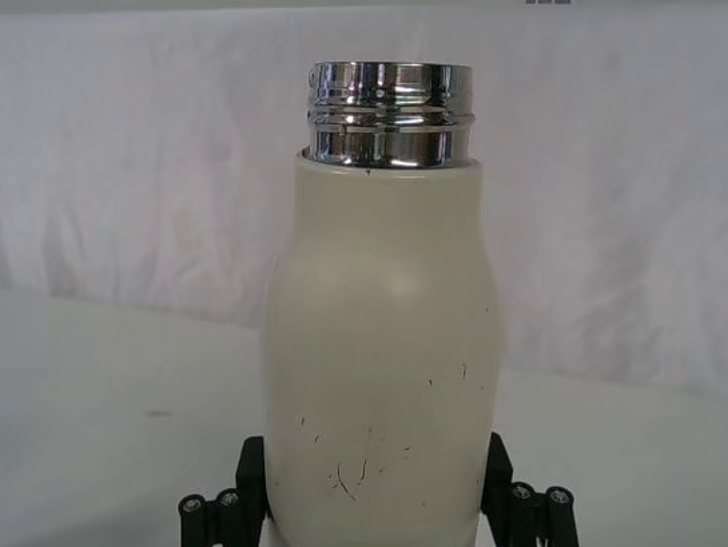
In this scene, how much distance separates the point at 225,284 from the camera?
0.593 meters

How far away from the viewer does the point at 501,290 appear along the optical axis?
513mm

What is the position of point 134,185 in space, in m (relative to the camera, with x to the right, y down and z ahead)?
(-0.259, -0.100, 0.588)

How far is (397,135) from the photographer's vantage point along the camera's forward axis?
0.388 feet

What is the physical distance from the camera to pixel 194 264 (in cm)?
59.7

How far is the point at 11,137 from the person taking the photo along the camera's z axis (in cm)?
61.4

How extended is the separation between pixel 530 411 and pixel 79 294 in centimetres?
55.0

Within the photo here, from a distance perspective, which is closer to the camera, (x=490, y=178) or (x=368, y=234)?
(x=368, y=234)

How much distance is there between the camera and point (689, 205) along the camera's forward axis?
45.3 centimetres

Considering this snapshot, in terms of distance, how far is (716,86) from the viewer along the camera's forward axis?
0.428 metres

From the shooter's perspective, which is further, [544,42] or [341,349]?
[544,42]

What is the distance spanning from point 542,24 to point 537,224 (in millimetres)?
170

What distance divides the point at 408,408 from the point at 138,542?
219mm

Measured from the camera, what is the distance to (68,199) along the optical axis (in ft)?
2.023

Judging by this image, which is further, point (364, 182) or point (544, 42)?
point (544, 42)

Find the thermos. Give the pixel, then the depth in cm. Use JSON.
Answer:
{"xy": [381, 393], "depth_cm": 12.6}

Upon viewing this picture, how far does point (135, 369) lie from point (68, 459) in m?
0.119

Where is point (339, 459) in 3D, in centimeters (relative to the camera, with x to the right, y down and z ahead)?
(-0.6, 4.8, 13.4)
